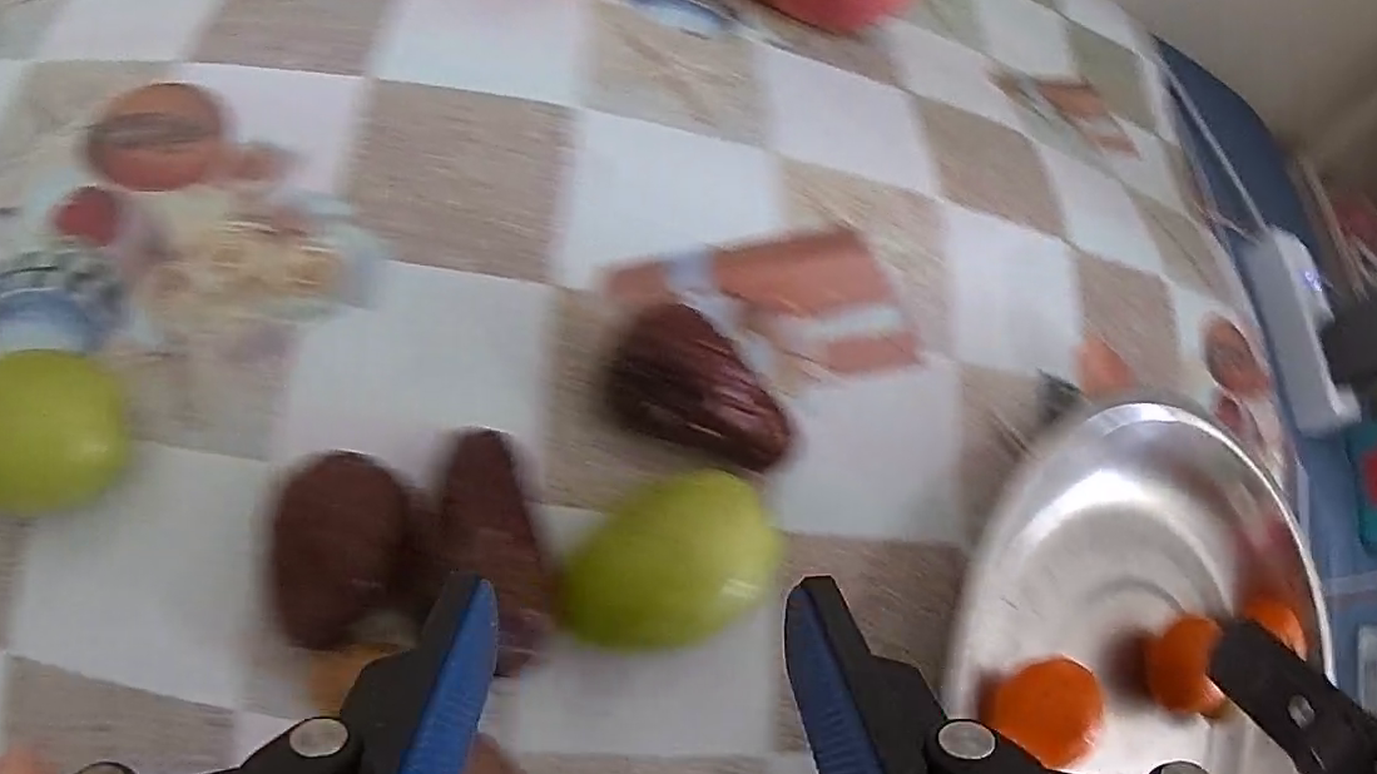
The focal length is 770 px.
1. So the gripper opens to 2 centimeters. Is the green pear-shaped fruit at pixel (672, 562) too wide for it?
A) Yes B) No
A) Yes
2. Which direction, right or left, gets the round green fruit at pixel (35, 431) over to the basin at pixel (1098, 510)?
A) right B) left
A) right
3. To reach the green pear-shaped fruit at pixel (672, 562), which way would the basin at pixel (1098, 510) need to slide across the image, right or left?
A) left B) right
A) left
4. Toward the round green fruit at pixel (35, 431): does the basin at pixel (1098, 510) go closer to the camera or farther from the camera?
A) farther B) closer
B) closer
